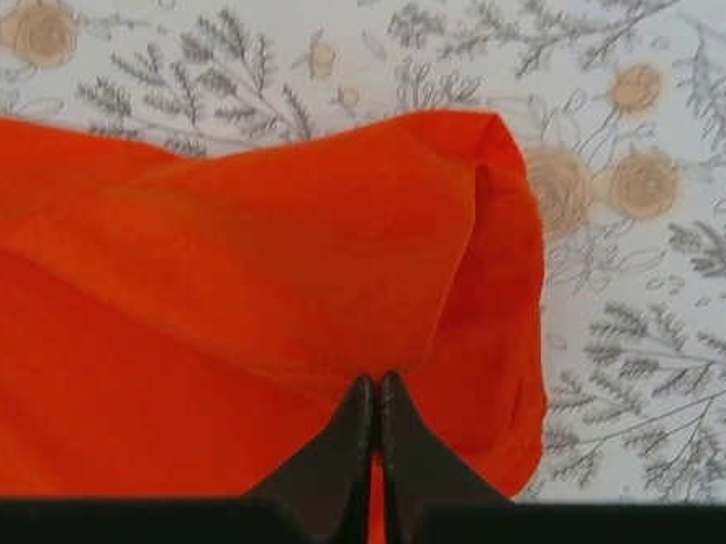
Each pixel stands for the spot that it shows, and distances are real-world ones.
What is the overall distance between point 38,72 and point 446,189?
184 millimetres

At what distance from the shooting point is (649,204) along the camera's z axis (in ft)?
0.859

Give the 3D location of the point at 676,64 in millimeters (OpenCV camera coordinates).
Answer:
(126, -84, 259)

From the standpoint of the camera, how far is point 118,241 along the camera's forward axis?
244 mm

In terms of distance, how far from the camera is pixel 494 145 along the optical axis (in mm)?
248

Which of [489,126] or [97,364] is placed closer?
[489,126]

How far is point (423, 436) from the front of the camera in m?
0.101

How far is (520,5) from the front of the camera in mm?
263

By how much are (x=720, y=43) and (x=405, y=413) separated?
0.229m

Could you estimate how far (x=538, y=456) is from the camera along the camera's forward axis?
0.854 feet

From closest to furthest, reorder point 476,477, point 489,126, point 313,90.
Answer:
point 476,477 → point 489,126 → point 313,90

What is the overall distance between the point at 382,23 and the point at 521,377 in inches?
6.05

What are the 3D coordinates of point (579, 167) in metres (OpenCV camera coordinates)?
(0.089, -0.043, 0.264)

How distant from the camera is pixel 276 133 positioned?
0.274 meters

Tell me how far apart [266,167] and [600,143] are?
135mm

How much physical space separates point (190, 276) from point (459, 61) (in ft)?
0.452

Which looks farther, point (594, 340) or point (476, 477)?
point (594, 340)

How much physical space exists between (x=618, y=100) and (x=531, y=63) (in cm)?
3.8

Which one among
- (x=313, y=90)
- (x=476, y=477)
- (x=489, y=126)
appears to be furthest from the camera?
(x=313, y=90)

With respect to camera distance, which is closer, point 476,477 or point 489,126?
point 476,477

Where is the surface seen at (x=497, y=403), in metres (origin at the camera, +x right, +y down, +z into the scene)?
(0.051, 0.050, 0.239)

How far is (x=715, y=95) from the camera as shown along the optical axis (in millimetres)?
258

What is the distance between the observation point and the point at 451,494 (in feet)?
0.260
